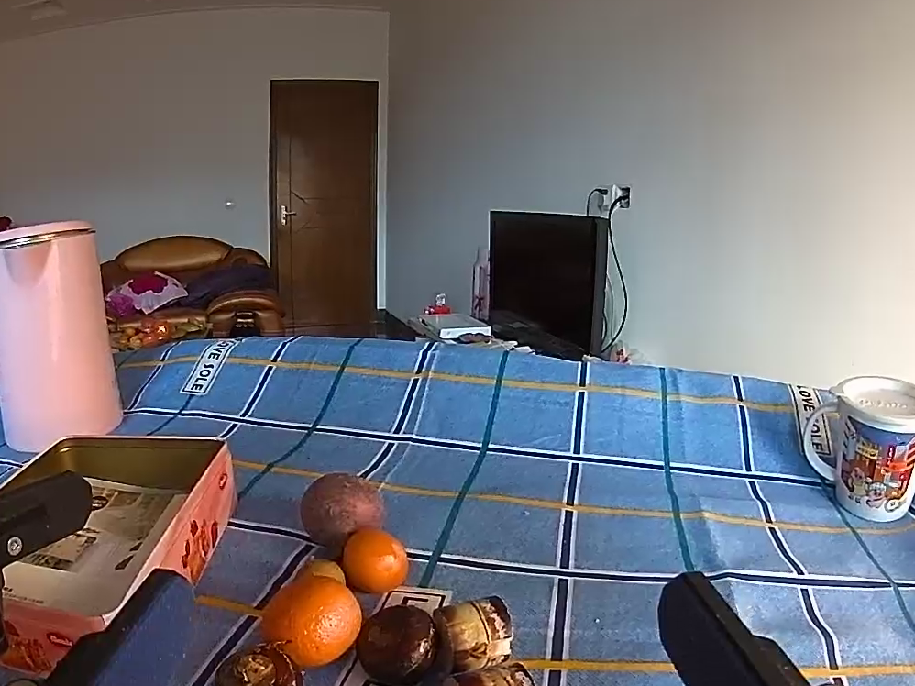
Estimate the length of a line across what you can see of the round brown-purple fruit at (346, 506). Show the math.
Actual size ≈ 5.1 cm
Endpoints: (307, 535), (376, 485)
Size in pixels = √((376 − 307)² + (535 − 485)²) = 85 px
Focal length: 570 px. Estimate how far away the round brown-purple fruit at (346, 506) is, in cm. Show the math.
Distance from the camera = focal length × actual size / size in pixels = 570 × 5.1 / 85 = 34.2 cm
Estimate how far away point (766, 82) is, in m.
1.038
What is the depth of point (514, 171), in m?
2.354
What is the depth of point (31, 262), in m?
0.404
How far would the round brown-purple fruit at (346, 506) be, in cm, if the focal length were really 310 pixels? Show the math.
Distance from the camera = focal length × actual size / size in pixels = 310 × 5.1 / 85 = 18.6 cm
